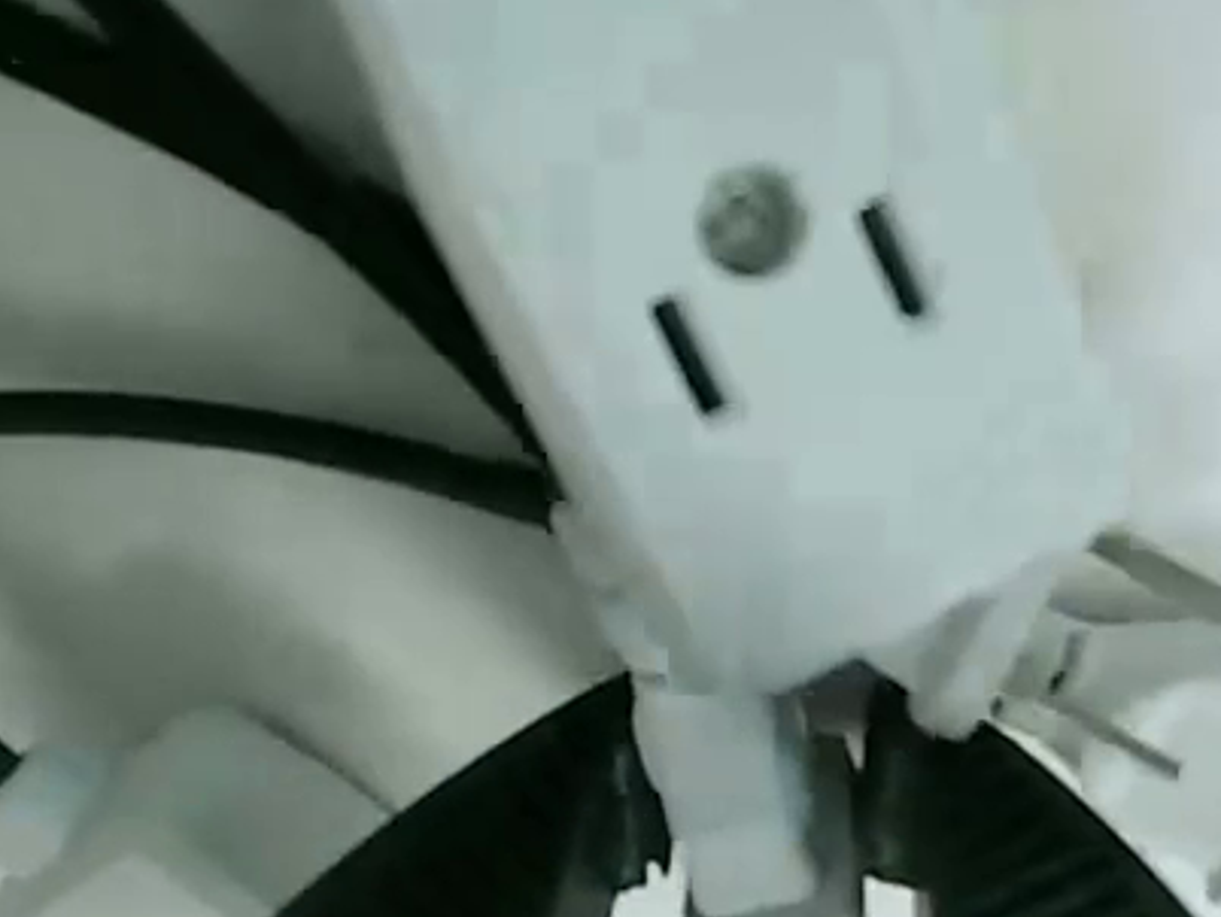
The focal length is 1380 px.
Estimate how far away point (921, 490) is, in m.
0.10
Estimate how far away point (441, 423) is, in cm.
11.9
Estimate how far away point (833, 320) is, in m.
0.10
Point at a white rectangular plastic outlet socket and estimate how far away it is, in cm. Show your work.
Position in the image: (675, 65)
Edges: (471, 297), (994, 91)
Span in pixels = sqrt((994 - 471)^2 + (297 - 91)^2) = 562 px
Real span ≈ 3.8 cm
Depth = focal length * real span / span in pixels = 1380 * 3.8 / 562 = 9.3 cm
